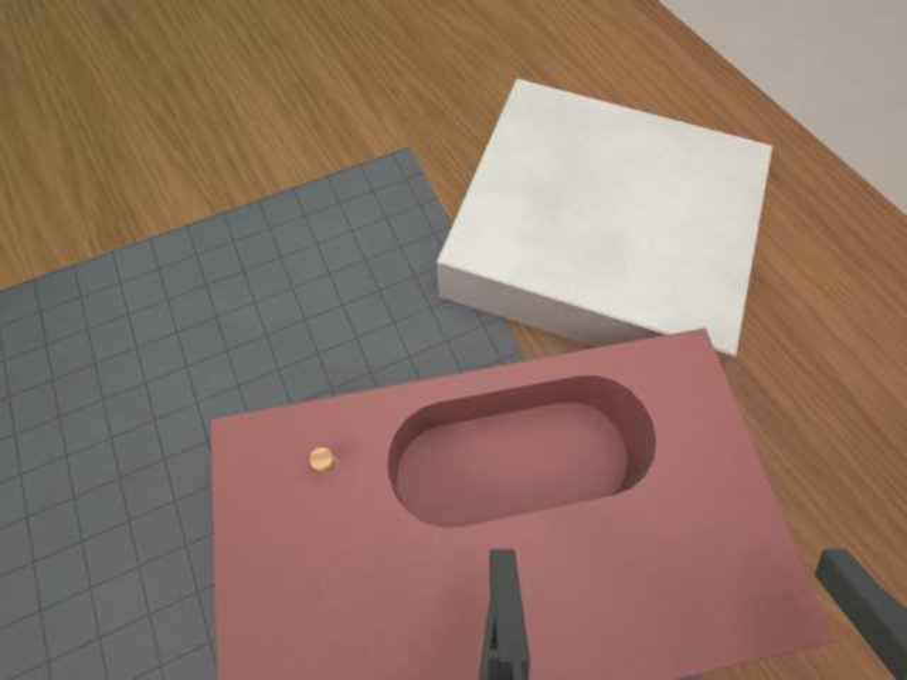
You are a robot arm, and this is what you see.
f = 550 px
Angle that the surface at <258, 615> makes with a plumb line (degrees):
90°
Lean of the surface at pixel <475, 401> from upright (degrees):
1°
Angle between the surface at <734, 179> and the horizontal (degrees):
0°
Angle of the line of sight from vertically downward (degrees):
23°
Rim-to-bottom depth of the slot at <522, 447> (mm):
32 mm
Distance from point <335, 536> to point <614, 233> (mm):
161 mm
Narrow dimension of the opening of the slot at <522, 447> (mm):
40 mm
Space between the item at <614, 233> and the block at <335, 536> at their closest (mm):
5 mm
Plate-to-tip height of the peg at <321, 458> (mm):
9 mm
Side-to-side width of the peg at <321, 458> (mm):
7 mm
